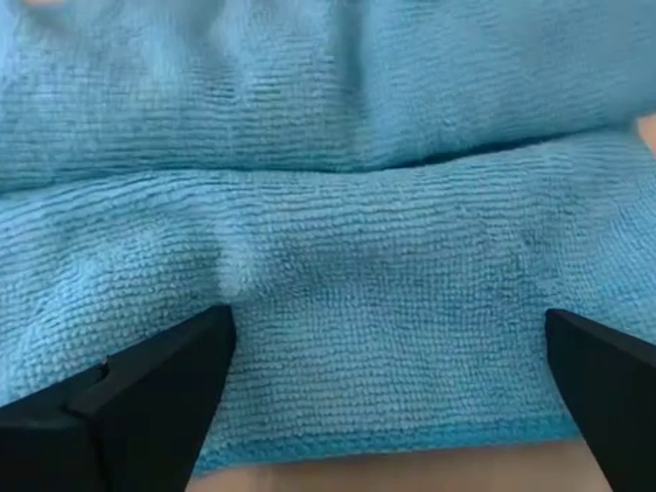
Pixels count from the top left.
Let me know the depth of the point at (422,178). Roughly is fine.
around 11 centimetres
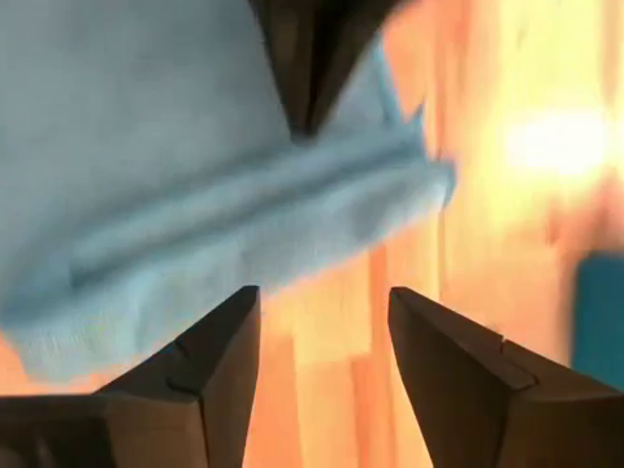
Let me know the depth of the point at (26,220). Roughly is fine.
around 16 centimetres
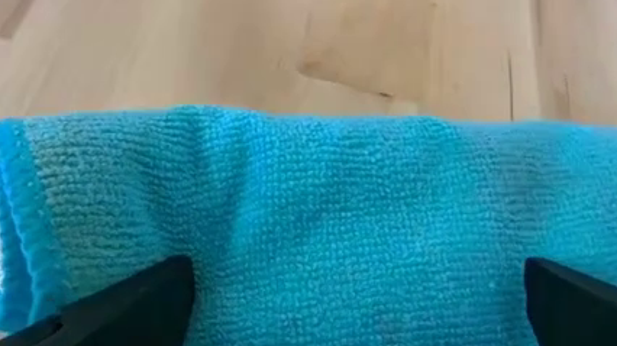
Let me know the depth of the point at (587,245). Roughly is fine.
around 11 centimetres
